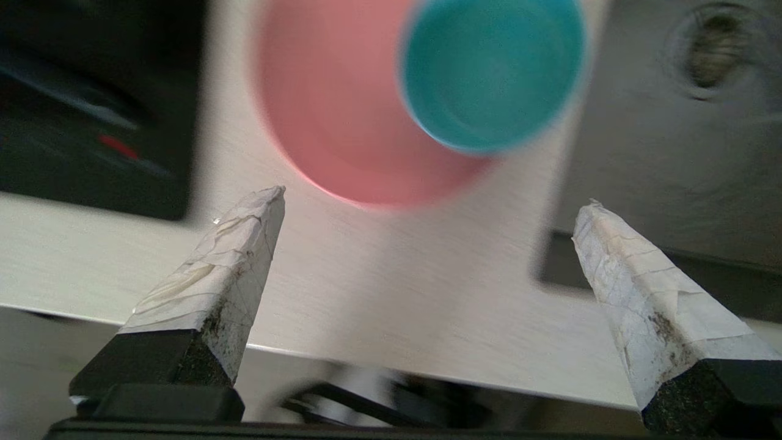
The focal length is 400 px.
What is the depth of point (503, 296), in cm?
33.9
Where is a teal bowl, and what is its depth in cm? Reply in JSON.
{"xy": [462, 84], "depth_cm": 26.2}
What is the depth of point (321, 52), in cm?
28.3
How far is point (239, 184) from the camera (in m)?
0.314
